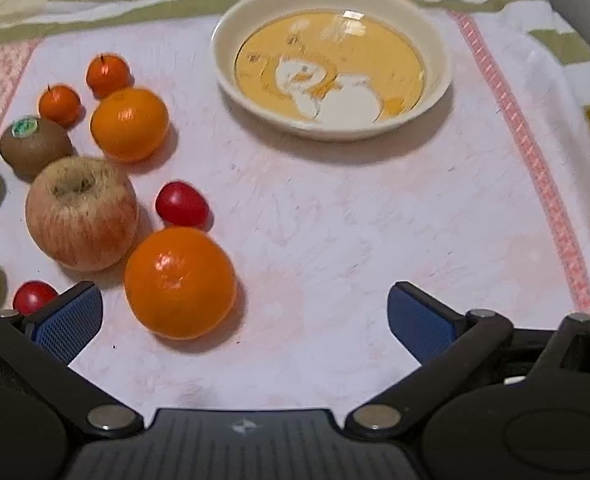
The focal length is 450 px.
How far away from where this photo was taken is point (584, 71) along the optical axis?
1.935 feet

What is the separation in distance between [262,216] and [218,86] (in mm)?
133

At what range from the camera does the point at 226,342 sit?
258mm

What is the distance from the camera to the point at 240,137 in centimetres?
33.1

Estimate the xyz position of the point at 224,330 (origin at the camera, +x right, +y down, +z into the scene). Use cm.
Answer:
(-4.0, 5.4, 26.1)

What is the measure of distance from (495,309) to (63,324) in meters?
0.249

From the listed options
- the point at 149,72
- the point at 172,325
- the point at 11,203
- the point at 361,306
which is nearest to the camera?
the point at 172,325

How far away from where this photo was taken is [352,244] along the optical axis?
289 millimetres

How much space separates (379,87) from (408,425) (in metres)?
0.329

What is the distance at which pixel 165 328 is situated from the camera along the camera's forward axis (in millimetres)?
231

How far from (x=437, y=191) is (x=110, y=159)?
24.4 cm

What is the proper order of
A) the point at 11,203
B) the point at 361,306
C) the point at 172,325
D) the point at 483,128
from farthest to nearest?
1. the point at 483,128
2. the point at 11,203
3. the point at 361,306
4. the point at 172,325

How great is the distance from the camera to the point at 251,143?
32.9cm

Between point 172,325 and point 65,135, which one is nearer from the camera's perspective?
point 172,325

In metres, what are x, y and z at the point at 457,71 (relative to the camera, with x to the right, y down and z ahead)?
(0.149, -0.145, 0.368)

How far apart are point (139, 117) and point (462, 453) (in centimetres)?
29.6

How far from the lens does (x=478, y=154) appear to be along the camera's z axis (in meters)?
0.325

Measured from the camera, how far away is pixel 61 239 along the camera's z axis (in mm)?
229

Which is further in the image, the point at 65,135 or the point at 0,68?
the point at 0,68

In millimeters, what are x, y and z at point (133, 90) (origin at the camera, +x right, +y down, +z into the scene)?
(-116, -107, 299)

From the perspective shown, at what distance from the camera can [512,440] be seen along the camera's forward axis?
0.053 metres

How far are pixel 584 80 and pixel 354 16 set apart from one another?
45.7cm

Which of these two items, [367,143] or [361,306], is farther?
[367,143]
